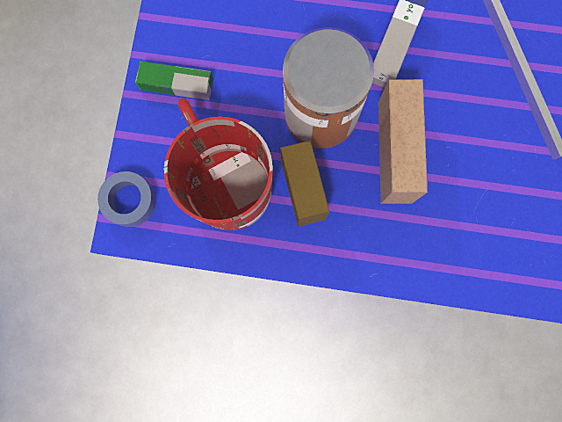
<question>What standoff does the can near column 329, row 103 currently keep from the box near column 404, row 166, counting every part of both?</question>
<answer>2.1 cm.</answer>
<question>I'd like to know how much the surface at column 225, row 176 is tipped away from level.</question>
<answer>0 deg.</answer>
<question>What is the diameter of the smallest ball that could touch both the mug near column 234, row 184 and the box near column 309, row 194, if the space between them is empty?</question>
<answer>1.2 cm.</answer>
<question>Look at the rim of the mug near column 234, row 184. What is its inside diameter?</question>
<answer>8.5 cm.</answer>
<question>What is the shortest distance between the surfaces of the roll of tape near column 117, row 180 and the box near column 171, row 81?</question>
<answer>9.0 cm.</answer>
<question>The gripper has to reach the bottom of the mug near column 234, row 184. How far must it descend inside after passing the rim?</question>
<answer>8.2 cm.</answer>
